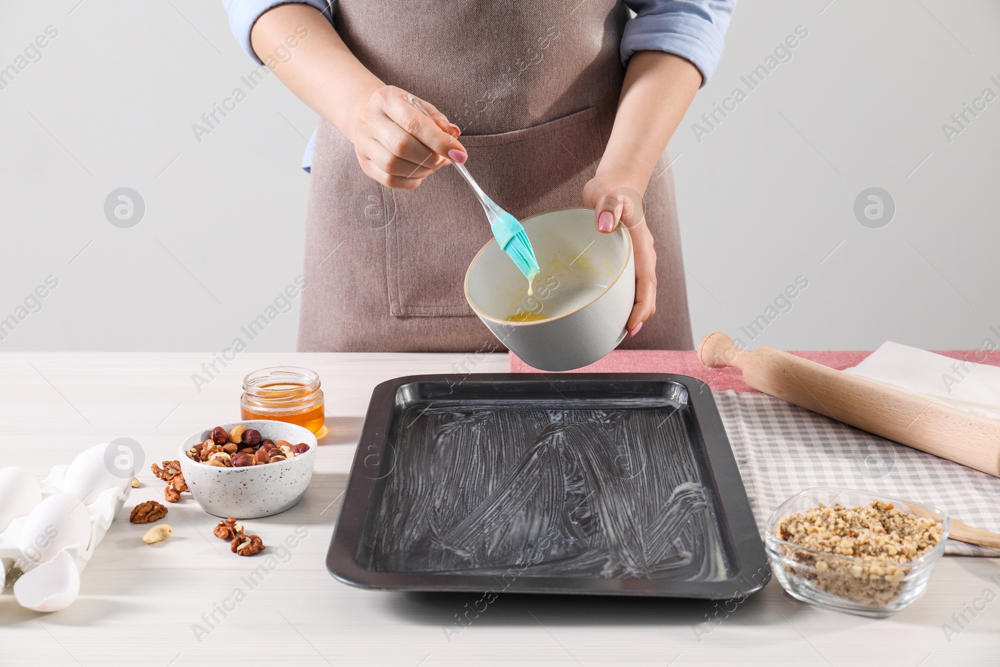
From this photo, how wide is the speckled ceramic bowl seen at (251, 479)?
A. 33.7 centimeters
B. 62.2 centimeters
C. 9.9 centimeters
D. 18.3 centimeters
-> C.
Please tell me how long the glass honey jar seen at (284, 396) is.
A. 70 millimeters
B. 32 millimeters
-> A.
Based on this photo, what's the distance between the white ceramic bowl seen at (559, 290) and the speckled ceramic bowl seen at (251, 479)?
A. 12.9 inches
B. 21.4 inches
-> A.
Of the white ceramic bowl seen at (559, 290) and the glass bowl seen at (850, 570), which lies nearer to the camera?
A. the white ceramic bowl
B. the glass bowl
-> B.
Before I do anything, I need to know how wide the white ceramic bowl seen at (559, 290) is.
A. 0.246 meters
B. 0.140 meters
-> B.
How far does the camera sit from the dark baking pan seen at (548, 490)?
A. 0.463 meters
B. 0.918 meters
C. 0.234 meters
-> B.
